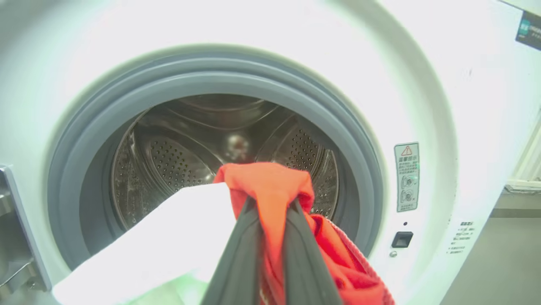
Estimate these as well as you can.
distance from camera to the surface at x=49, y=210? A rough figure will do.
175mm

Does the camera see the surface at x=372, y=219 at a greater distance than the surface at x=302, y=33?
yes

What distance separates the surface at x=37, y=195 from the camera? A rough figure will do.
170mm

